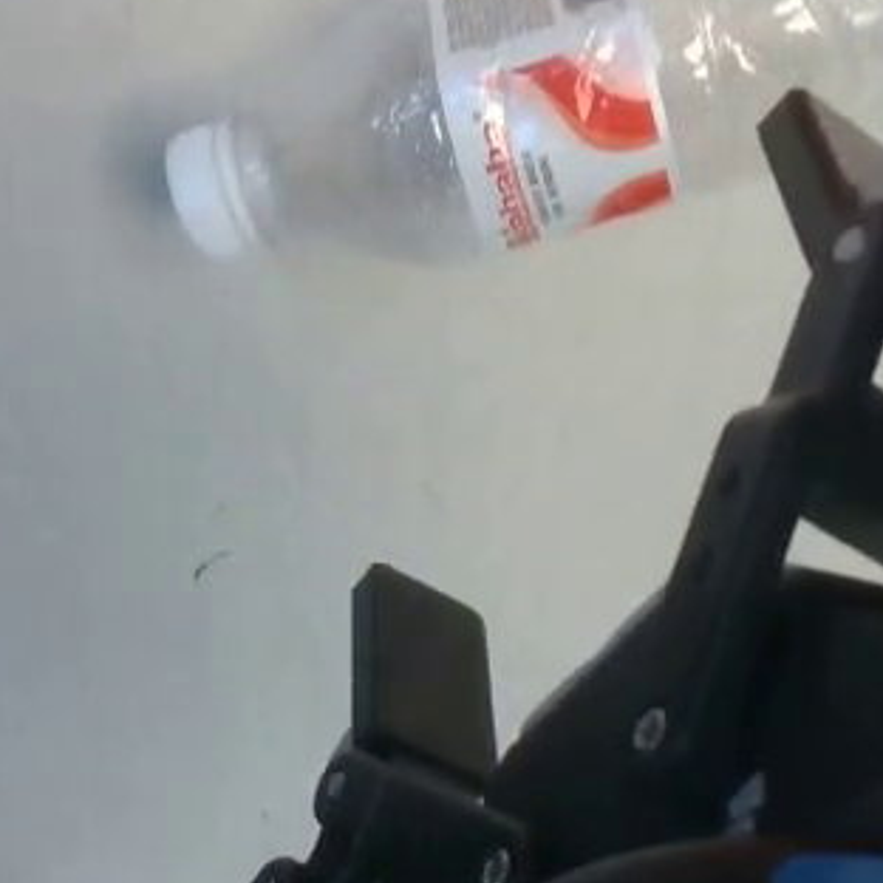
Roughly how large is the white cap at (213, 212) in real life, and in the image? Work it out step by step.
Real size ~ 3.2 cm
Edges: (194, 129), (225, 259)
Apparent size = sqrt((225 - 194)**2 + (259 - 129)**2) = 134 px
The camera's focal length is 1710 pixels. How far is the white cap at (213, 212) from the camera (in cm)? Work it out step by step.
Depth = focal length * real size / apparent size = 1710 * 3.2 / 134 = 40.8 cm
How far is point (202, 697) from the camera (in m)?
0.61
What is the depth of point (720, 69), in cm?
38.6
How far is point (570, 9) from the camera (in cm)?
39.3
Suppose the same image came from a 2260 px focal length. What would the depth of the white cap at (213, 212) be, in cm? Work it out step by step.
Depth = focal length * real size / apparent size = 2260 * 3.2 / 134 = 54.0 cm
